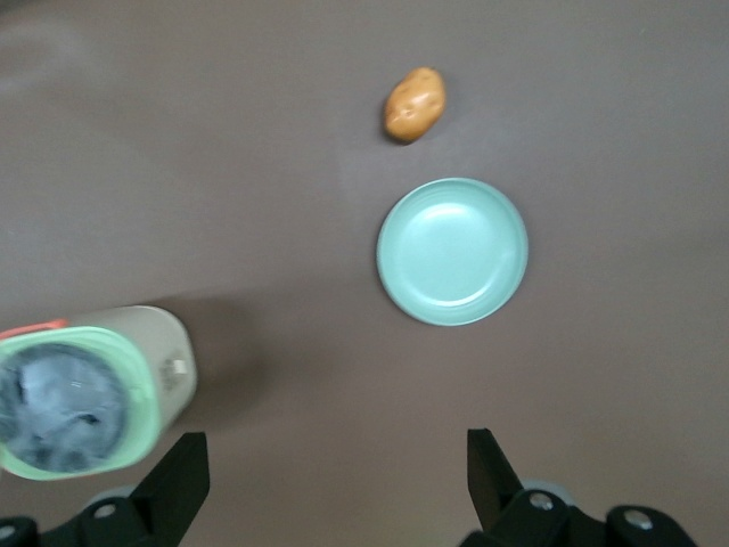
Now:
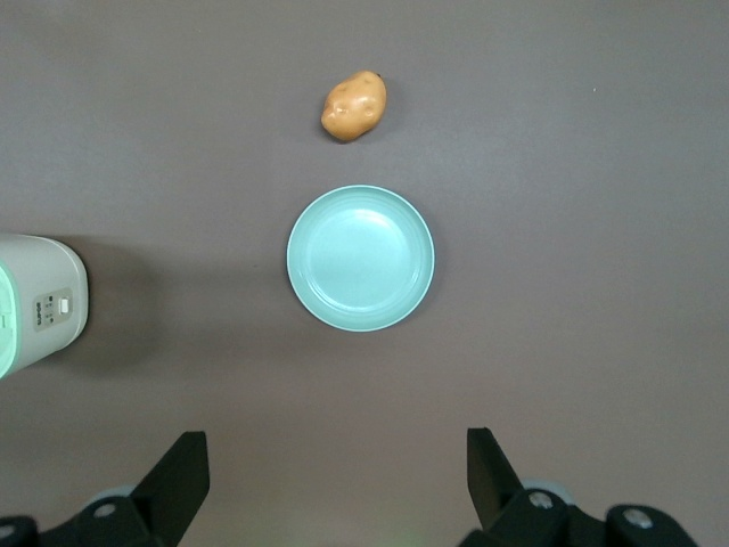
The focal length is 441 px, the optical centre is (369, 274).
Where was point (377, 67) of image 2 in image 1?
[426, 61]
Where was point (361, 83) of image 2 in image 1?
[420, 80]
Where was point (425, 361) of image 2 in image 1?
[533, 338]
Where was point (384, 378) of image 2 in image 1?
[496, 365]
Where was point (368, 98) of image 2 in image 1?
[430, 93]
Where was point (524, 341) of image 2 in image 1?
[625, 295]
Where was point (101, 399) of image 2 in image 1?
[224, 450]
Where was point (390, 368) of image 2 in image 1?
[500, 353]
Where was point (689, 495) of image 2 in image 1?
out of view
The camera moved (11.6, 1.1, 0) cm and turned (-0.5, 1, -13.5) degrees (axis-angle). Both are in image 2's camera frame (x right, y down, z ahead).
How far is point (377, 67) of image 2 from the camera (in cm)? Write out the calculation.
Same point in image 1: (426, 61)
Lens distortion: small
Corrected for the turn = (426, 61) rotated by (0.5, -1, 13.5) degrees = (467, 75)
Shift in x = 467 - 377 = 90 px
Pixels from centre = 467 - 369 = 98 px
Depth = (focal length × move right - pixels from centre × move ahead) / shift = (441 × 11.6 - 98 × 0) / 90 = (5115.6 - 0) / 90 = 5115.6 / 90 = 56.8 cm
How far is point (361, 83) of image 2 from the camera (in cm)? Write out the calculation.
Same point in image 1: (420, 80)
Lens distortion: small
Corrected for the turn = (420, 80) rotated by (0.5, -1, 13.5) degrees = (457, 92)
Shift in x = 457 - 361 = 96 px
Pixels from centre = 457 - 369 = 88 px
Depth = (focal length × move right - pixels from centre × move ahead) / shift = (441 × 11.6 - 88 × 0) / 96 = (5115.6 - 0) / 96 = 5115.6 / 96 = 53.3 cm
